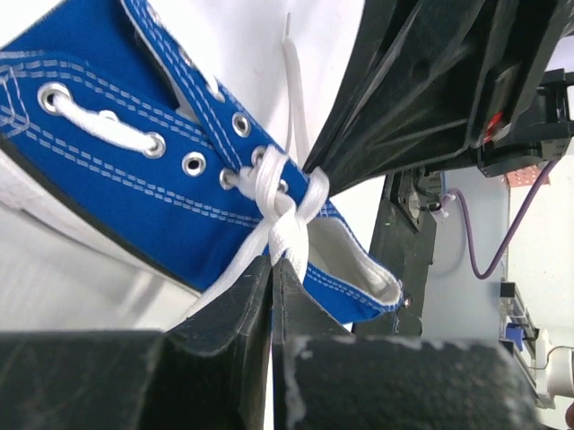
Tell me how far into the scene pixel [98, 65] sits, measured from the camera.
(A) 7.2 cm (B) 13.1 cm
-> B
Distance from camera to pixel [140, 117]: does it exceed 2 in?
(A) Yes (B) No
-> A
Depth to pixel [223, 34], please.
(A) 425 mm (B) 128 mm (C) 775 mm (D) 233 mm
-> D
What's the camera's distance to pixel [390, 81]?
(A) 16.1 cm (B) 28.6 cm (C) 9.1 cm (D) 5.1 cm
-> A
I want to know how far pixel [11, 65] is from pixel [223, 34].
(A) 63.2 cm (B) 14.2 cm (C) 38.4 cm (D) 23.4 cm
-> B
